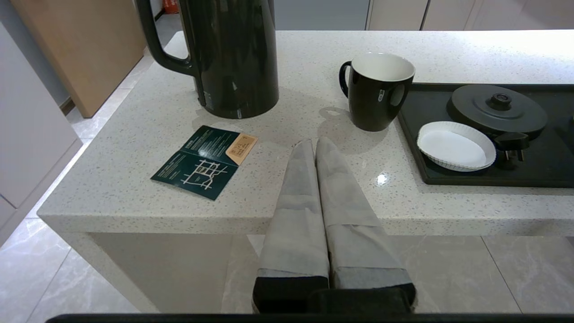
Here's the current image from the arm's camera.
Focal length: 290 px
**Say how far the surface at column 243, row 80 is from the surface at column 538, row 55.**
26.9 inches

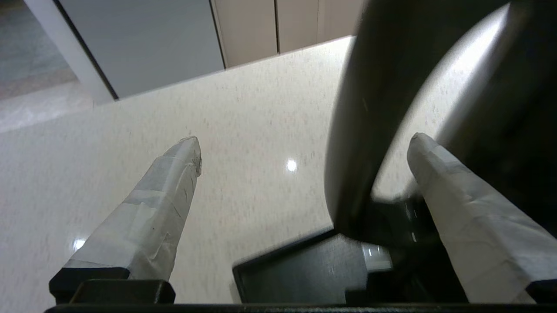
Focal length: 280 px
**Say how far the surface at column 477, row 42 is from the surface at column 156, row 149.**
20.1 inches

